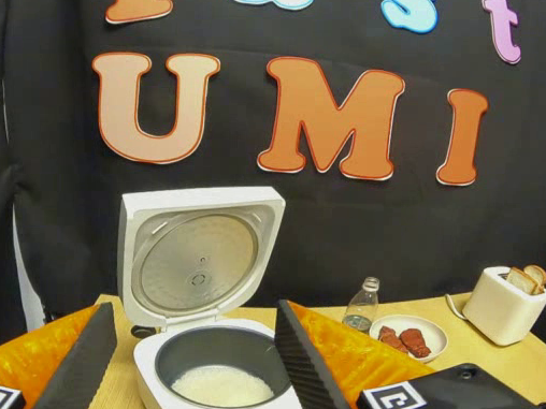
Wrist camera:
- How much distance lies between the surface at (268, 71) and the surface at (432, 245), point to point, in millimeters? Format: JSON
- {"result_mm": 724}
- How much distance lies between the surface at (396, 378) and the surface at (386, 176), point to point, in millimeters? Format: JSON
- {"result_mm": 831}
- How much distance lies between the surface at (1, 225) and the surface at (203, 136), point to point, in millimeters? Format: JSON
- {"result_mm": 630}
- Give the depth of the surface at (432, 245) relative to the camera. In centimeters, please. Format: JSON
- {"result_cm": 95.4}
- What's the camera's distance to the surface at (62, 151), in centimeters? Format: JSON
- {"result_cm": 77.1}
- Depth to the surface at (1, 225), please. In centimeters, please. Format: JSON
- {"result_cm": 72.4}
